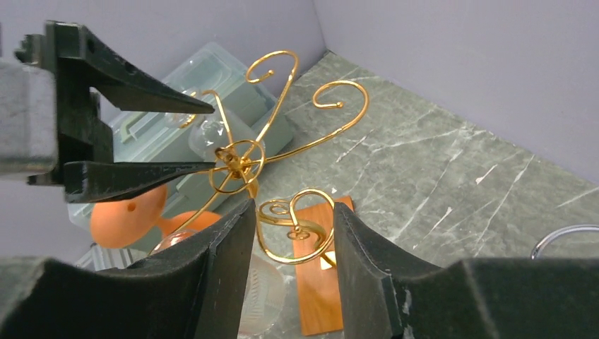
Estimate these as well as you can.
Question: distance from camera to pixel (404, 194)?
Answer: 54 centimeters

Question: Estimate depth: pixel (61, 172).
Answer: 17 centimeters

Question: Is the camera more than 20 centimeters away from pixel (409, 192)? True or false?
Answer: true

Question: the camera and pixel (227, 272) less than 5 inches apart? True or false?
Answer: true

